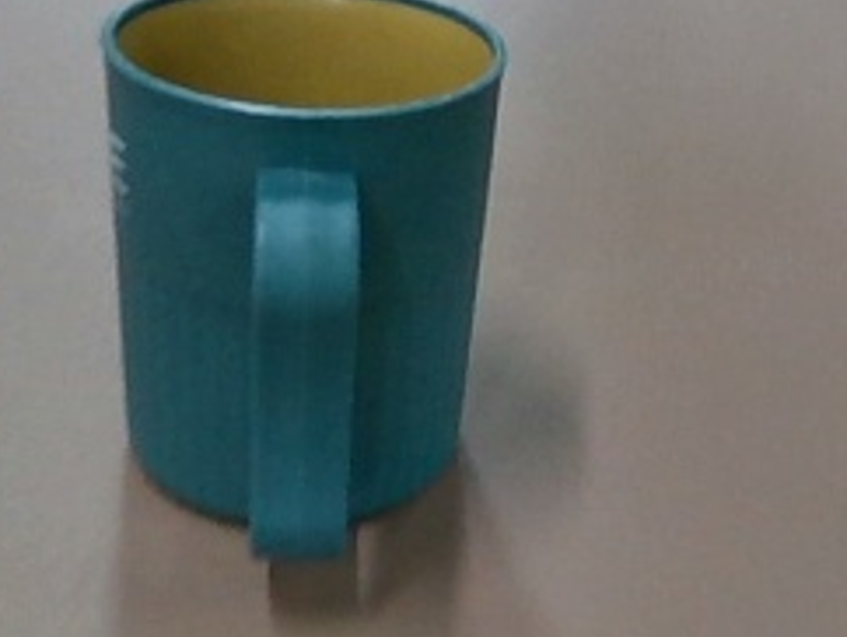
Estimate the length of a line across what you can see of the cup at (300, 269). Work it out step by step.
Actual size ≈ 7.2 cm
Opposite edges: (120, 269), (477, 269)
Size in pixels = 477 - 120 = 357 px
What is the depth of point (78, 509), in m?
0.28
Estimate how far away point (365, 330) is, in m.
0.26
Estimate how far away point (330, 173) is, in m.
0.25
